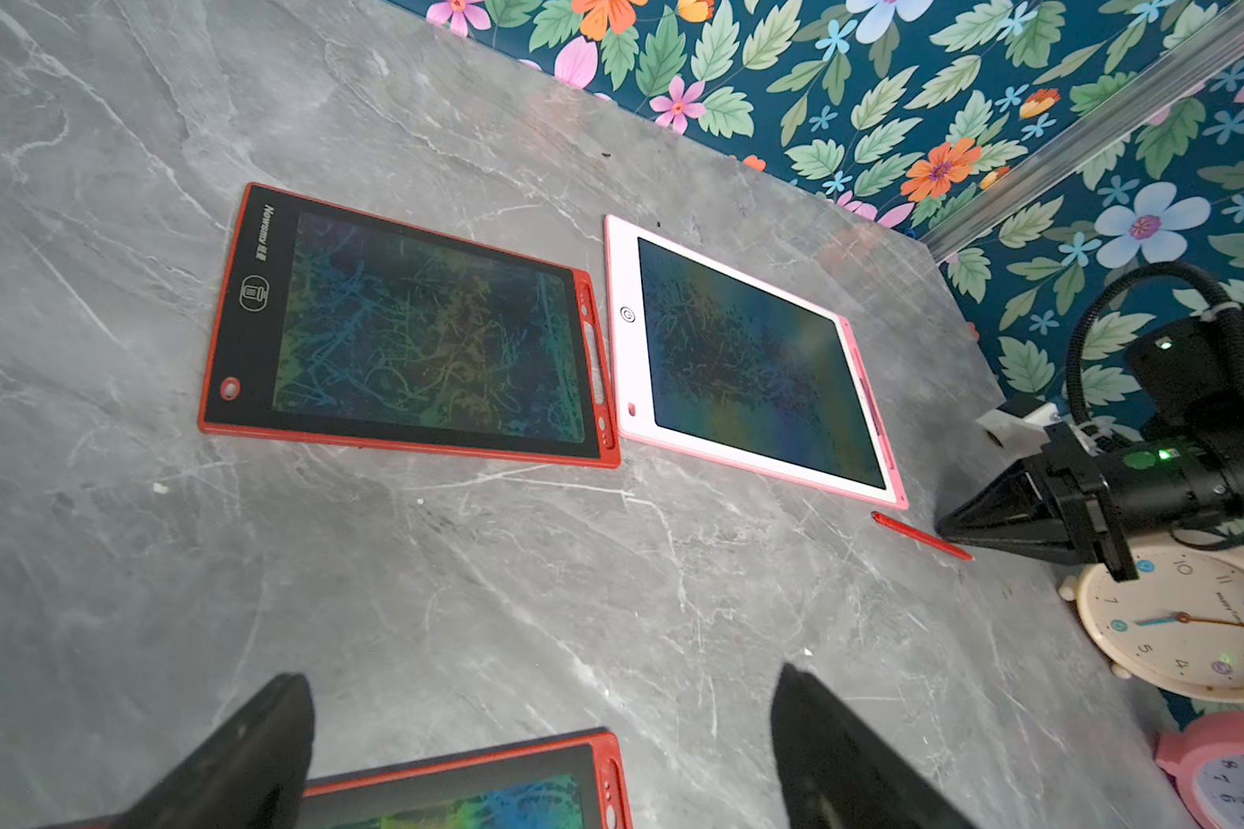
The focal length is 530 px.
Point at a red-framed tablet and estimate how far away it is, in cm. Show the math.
Position in the image: (398, 336)
Opposite edges: (218, 307), (603, 341)
Size in the image = sqrt((603 - 218)^2 + (341 - 307)^2) = 386 px
Real size: about 22.2 cm
Distance from the camera = focal length * real size / size in the image = 530 * 22.2 / 386 = 30.5 cm
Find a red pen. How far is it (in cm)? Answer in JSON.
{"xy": [890, 523], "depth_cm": 41.7}
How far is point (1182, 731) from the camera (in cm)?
48.0
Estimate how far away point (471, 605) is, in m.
0.251
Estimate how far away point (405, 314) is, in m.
0.302
